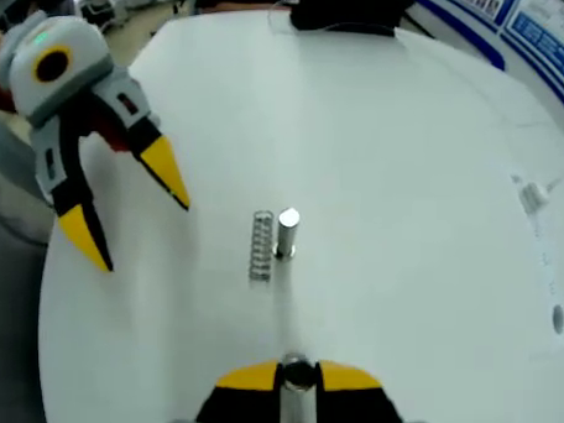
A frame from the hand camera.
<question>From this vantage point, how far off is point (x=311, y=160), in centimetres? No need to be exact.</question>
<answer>Approximately 24 centimetres.</answer>
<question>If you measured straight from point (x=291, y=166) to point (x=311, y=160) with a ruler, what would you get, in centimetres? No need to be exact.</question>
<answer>Approximately 2 centimetres.</answer>
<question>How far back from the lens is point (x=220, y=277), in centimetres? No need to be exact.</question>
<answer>Depth: 19 centimetres.</answer>
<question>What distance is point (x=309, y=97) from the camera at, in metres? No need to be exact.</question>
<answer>0.29 metres, roughly.</answer>
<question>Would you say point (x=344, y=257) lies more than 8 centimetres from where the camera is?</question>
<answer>Yes.</answer>
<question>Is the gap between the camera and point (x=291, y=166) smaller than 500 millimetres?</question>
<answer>Yes.</answer>
